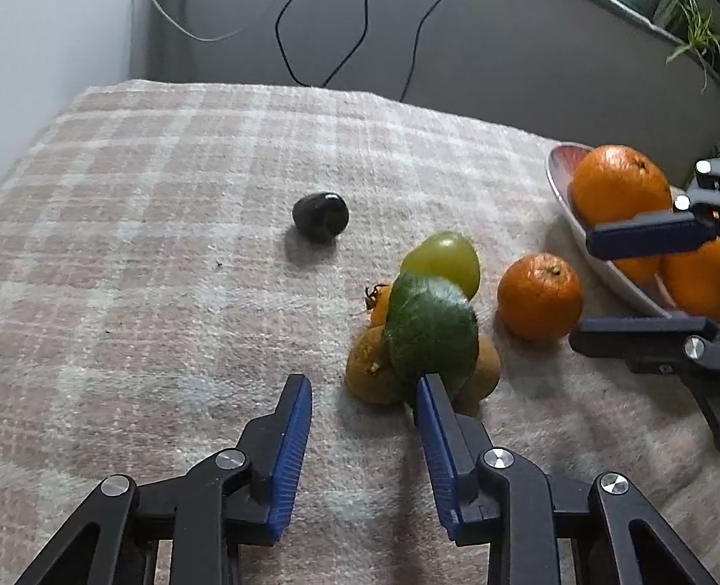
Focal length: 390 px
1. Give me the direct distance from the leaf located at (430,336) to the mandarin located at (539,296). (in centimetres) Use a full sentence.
Measured point to point, the leaf located at (430,336) and the mandarin located at (539,296) are 5.9 centimetres apart.
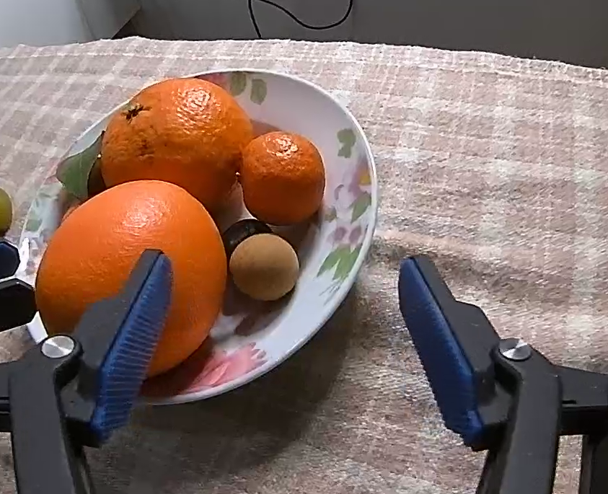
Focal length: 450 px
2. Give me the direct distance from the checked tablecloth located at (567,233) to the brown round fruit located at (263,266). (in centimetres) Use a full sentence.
Measured point to point, the checked tablecloth located at (567,233) and the brown round fruit located at (263,266) are 13.4 centimetres apart.
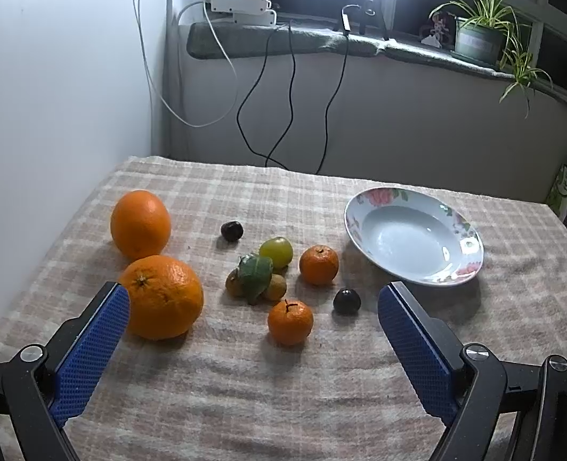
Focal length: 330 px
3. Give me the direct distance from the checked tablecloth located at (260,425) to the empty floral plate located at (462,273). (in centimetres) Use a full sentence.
Measured point to point, the checked tablecloth located at (260,425) and the empty floral plate located at (462,273) are 25.3 centimetres apart.
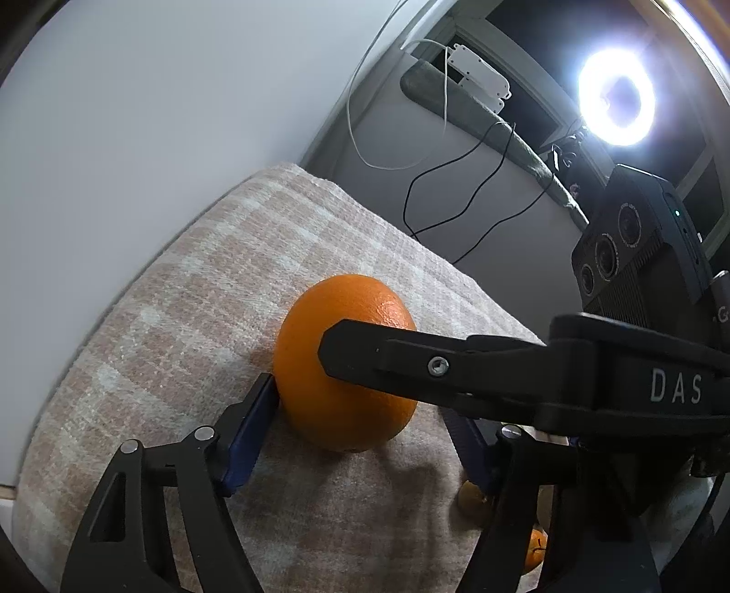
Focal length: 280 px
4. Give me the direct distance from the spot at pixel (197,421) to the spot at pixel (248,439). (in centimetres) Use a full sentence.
Measured point to point, the spot at pixel (197,421) and the spot at pixel (248,439) are 3.5 centimetres apart.
